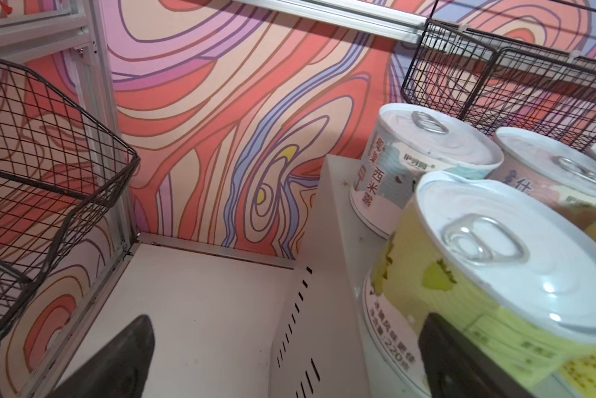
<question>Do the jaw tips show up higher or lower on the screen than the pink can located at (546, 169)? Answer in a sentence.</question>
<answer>In the photo, the jaw tips appear lower than the pink can located at (546, 169).</answer>
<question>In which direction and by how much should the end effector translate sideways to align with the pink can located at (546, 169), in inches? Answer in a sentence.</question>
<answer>The side offset from the fingertips to the pink can located at (546, 169) works out to 6.1 in right.</answer>
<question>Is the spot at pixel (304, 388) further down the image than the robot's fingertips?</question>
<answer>Yes.</answer>
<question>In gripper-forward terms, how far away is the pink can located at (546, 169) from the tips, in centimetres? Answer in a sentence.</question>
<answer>The approach depth from the fingertips to the pink can located at (546, 169) is about 8.4 cm.</answer>
